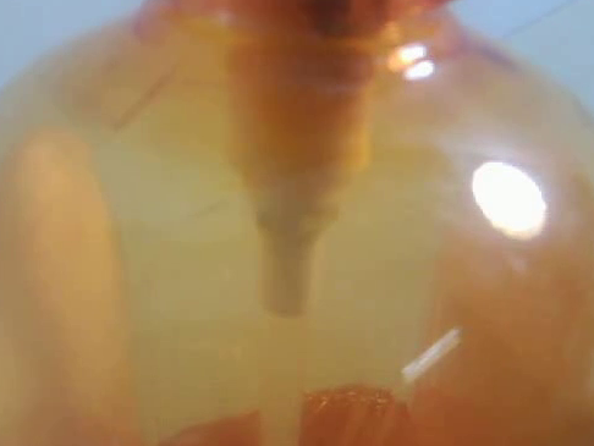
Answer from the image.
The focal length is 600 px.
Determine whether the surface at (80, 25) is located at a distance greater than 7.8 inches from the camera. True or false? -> True
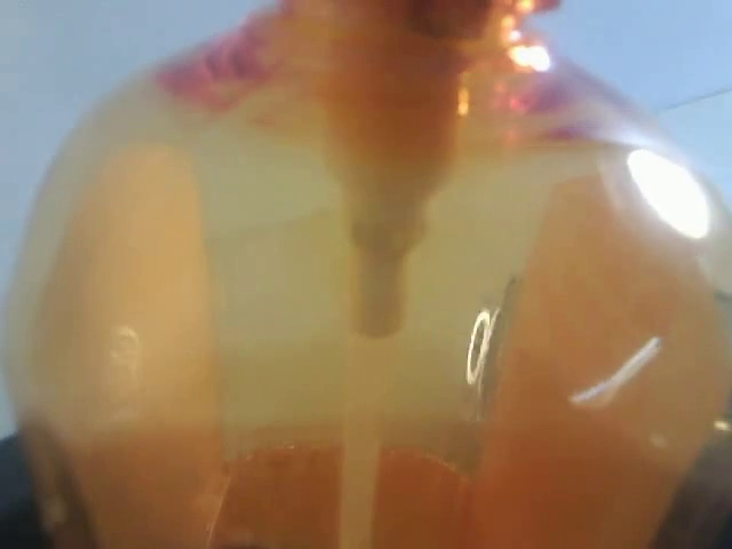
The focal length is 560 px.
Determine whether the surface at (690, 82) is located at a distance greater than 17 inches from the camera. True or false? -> True
